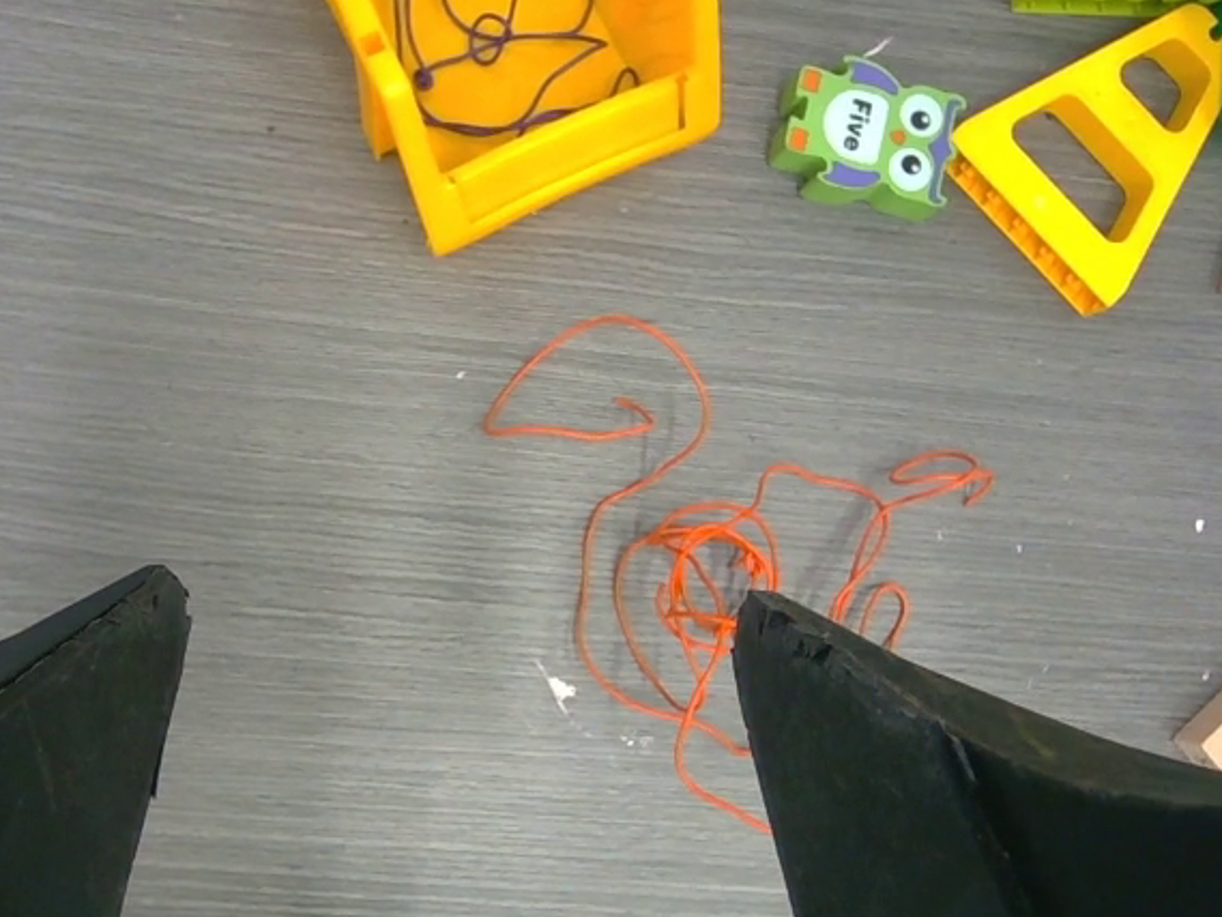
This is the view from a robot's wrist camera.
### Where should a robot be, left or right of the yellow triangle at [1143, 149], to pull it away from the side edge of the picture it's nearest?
Left

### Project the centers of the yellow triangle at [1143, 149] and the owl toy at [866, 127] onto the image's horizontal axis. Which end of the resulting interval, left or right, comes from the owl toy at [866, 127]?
Left

